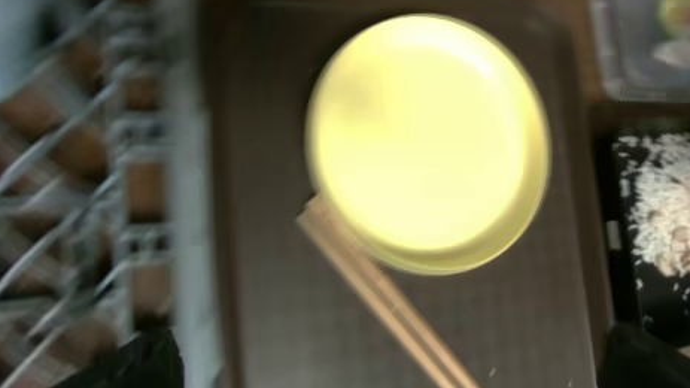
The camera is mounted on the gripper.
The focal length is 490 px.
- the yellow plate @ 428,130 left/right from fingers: 3 cm to the right
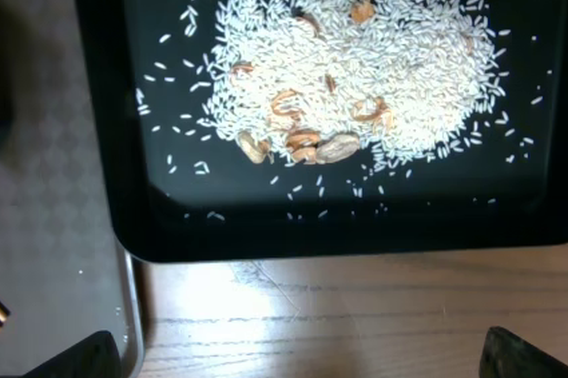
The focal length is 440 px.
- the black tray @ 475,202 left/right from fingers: 12 cm to the right
